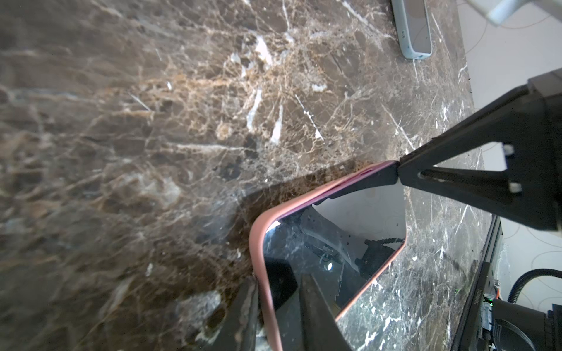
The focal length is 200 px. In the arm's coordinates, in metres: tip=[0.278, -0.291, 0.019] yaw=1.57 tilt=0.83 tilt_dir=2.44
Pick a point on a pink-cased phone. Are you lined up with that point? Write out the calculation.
Pink-cased phone: pixel (299, 202)
Where the gripper would land, going straight down: (276, 289)
Error right in the image ≈ 0.011 m
Error up in the image ≈ 0.039 m
Image right, in the arm's axes = (cos(yaw), sin(yaw)) = (cos(1.57), sin(1.57)) = (0.001, 1.000)
Image up, in the arm's axes = (-sin(yaw), cos(yaw)) = (-1.000, 0.001)
Move = error right × image right + error up × image up = 0.011 × (0.001, 1.000) + 0.039 × (-1.000, 0.001) = (-0.039, 0.011) m
Goal = tip + move = (0.278, -0.291) + (-0.039, 0.011) = (0.239, -0.280) m
Length of the move = √((-0.039)² + 0.011²) = 0.041 m
Lined up (within 0.02 m)? 0.041 ≥ 0.02, so no
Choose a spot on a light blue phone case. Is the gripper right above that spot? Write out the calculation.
Light blue phone case: pixel (404, 39)
Where the gripper would land, going straight down: (276, 289)
Error right in the image ≈ 0.170 m
Error up in the image ≈ 0.206 m
Image right, in the arm's axes = (cos(yaw), sin(yaw)) = (cos(1.57), sin(1.57)) = (0.001, 1.000)
Image up, in the arm's axes = (-sin(yaw), cos(yaw)) = (-1.000, 0.001)
Move = error right × image right + error up × image up = 0.170 × (0.001, 1.000) + 0.206 × (-1.000, 0.001) = (-0.206, 0.170) m
Goal = tip + move = (0.278, -0.291) + (-0.206, 0.170) = (0.072, -0.121) m
Length of the move = √((-0.206)² + 0.170²) = 0.267 m
Lined up (within 0.02 m)? 0.267 ≥ 0.02, so no
